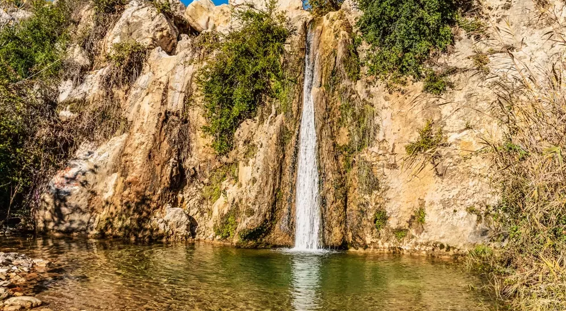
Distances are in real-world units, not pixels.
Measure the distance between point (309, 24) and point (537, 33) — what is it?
7.75 meters

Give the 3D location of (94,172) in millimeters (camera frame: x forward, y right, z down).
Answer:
(15891, -6611, 589)

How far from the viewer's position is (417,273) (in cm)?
1008

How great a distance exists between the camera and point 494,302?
289 inches

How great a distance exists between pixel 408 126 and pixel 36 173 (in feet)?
42.8

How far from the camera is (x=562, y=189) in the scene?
5.07 meters

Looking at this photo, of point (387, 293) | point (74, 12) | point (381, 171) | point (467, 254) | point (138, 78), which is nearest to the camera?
point (387, 293)

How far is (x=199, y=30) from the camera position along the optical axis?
21582mm

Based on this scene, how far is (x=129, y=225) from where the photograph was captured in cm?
1507

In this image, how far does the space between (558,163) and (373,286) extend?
187 inches

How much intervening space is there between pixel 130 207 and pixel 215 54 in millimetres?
6572

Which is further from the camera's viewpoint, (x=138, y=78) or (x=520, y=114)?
(x=138, y=78)

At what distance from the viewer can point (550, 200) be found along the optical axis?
207 inches

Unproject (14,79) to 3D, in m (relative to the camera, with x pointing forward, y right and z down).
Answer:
(18.82, -11.03, -3.12)

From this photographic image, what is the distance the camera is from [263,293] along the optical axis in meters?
8.26

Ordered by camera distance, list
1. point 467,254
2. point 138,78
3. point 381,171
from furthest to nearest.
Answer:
1. point 138,78
2. point 381,171
3. point 467,254

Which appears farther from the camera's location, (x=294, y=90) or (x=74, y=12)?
(x=74, y=12)

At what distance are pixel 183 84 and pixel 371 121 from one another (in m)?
7.27

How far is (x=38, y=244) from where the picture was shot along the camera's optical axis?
12813 mm

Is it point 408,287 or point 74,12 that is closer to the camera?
point 408,287

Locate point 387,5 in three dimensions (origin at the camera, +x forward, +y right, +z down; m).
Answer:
(15.29, 3.64, -5.22)

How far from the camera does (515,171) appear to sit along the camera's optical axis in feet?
20.6

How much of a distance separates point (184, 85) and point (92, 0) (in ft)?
31.4
